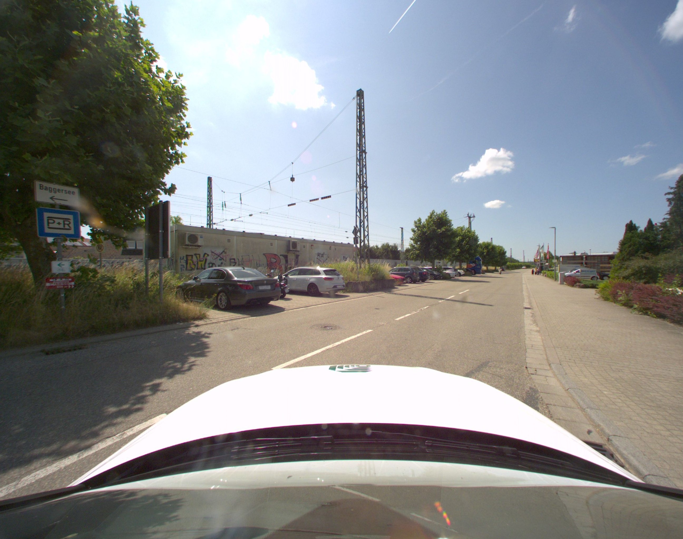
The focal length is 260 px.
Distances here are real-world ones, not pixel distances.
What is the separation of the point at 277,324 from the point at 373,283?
9.41m

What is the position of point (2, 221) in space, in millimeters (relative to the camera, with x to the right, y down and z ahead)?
(-8383, -1114, 6237)

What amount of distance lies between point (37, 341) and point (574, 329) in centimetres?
1141

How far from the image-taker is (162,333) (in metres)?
5.78

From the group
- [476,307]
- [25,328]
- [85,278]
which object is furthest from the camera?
[476,307]

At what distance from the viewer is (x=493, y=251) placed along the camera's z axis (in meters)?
71.9

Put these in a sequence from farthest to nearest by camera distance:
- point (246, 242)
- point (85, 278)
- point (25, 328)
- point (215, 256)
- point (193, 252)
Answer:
point (246, 242) > point (215, 256) > point (193, 252) > point (85, 278) > point (25, 328)

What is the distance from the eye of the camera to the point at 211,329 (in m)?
6.22

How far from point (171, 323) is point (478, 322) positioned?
815cm

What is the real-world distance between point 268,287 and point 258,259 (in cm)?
881

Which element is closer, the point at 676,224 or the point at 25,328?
the point at 25,328

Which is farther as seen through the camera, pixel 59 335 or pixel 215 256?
pixel 215 256

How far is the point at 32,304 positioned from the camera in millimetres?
5936

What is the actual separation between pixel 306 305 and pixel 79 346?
19.9 ft

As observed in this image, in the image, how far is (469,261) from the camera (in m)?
46.7

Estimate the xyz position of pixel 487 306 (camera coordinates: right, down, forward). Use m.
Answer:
(5.70, 1.52, 10.31)

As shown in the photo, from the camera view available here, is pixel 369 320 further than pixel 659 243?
No

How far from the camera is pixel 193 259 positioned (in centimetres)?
1364

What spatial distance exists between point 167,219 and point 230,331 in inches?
140

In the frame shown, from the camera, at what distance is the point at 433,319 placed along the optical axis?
750cm

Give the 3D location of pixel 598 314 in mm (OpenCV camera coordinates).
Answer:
(8351, 1514, 8450)

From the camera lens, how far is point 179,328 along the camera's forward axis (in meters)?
6.15

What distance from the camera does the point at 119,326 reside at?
5.65 metres
